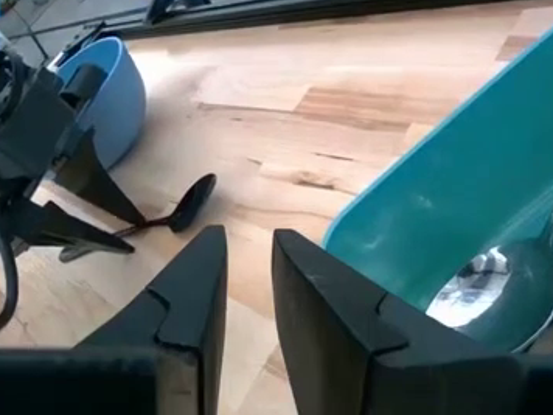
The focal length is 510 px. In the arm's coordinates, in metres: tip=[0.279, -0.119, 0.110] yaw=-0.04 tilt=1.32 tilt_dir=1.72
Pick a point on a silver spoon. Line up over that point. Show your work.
Silver spoon: at (499, 299)
Where the gripper would land: below the image
Gap right in the image ≈ 0.036 m
Gap up in the image ≈ 0.028 m
Image right, in the arm's axes = (cos(yaw), sin(yaw)) = (cos(-0.04), sin(-0.04)) = (0.999, -0.040)
Image up, in the arm's axes = (-sin(yaw), cos(yaw)) = (0.040, 0.999)
Move = gap right × image right + gap up × image up = 0.036 × (0.999, -0.040) + 0.028 × (0.040, 0.999) = (0.037, 0.027) m
New position = tip + move = (0.279, -0.119) + (0.037, 0.027) = (0.316, -0.092) m
Distance to move = √(0.037² + 0.027²) = 0.046 m
Lined up to begin with (within 0.02 m)? 0.046 ≥ 0.02, so no
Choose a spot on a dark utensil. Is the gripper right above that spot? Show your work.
Dark utensil: at (180, 219)
Where the gripper would land: below the image
Gap right in the image ≈ -0.115 m
Gap up in the image ≈ 0.168 m
Image right, in the arm's axes = (cos(yaw), sin(yaw)) = (cos(-0.04), sin(-0.04)) = (0.999, -0.040)
Image up, in the arm's axes = (-sin(yaw), cos(yaw)) = (0.040, 0.999)
Move = gap right × image right + gap up × image up = -0.115 × (0.999, -0.040) + 0.168 × (0.040, 0.999) = (-0.108, 0.172) m
New position = tip + move = (0.279, -0.119) + (-0.108, 0.172) = (0.171, 0.053) m
Distance to move = √((-0.108)² + 0.172²) = 0.203 m
Lined up (within 0.02 m)? 0.203 ≥ 0.02, so no
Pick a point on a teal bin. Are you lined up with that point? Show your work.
Teal bin: at (463, 199)
Where the gripper would land: below the image
Gap right in the image ≈ 0.042 m
Gap up in the image ≈ 0.067 m
Image right, in the arm's axes = (cos(yaw), sin(yaw)) = (cos(-0.04), sin(-0.04)) = (0.999, -0.040)
Image up, in the arm's axes = (-sin(yaw), cos(yaw)) = (0.040, 0.999)
Move = gap right × image right + gap up × image up = 0.042 × (0.999, -0.040) + 0.067 × (0.040, 0.999) = (0.045, 0.065) m
New position = tip + move = (0.279, -0.119) + (0.045, 0.065) = (0.324, -0.054) m
Distance to move = √(0.045² + 0.065²) = 0.079 m
Lined up (within 0.02 m)? 0.079 ≥ 0.02, so no
